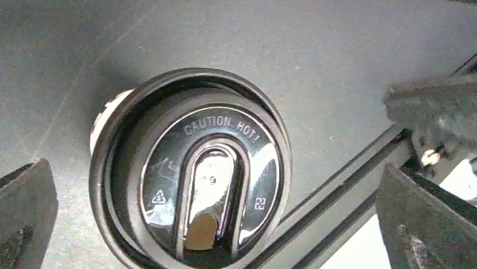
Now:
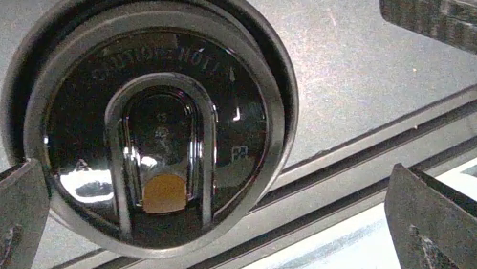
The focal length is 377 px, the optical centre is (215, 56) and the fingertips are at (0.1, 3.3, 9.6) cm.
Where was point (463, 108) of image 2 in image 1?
[372, 160]
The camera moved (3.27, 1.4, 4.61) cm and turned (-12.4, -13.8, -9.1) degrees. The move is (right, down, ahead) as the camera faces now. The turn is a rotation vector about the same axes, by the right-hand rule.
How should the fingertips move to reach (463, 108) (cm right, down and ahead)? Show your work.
Match in image 1: (372, 160)
Lens distortion: small
Corrected for the turn = (372, 160) rotated by (12.4, 13.8, 9.1) degrees = (467, 117)
Shift in y = 117 − 108 = 9 px, too small to triangulate
Estimated depth ≈ 27.9 cm
Right of the camera ≈ 18.6 cm
Down from the camera ≈ 3.9 cm
From the fingertips = (right, down, depth) − fingertips = (18.6, 3.9, 27.9) − (0.1, 3.3, 9.6) = (18.5, 0.6, 18.3) cm
Would closing now pinch that exact spot? no
